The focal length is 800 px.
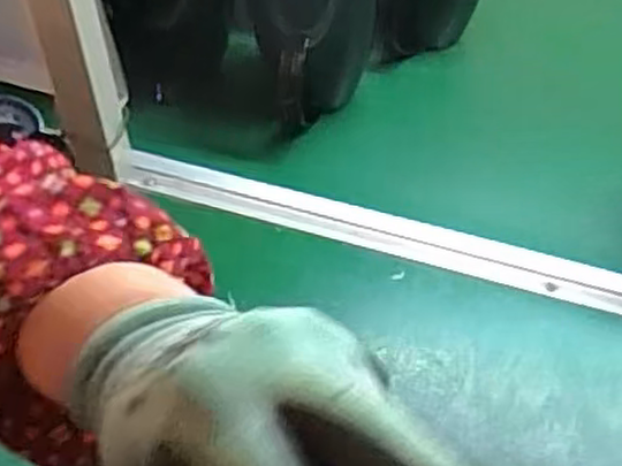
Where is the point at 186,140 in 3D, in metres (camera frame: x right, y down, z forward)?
(-0.125, -0.097, 0.854)

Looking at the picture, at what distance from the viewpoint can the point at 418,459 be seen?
0.216 m

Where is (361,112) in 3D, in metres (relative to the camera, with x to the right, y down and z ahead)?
(0.057, -0.134, 0.878)

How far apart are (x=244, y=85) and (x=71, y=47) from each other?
0.788 ft

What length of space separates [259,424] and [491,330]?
18.46 inches

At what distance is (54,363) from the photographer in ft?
1.047

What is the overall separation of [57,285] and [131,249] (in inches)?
1.30

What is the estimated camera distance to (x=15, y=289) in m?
0.315

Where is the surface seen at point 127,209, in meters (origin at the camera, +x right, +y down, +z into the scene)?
(-0.074, -0.010, 0.347)

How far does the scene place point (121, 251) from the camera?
33.4 cm

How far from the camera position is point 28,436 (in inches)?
13.08

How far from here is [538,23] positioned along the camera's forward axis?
0.973 meters

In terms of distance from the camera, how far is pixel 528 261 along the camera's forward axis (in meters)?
0.703

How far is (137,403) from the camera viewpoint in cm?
25.1

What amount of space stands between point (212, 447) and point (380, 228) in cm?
52.5

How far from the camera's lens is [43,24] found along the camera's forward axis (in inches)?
26.41

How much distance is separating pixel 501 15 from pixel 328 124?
0.960 feet
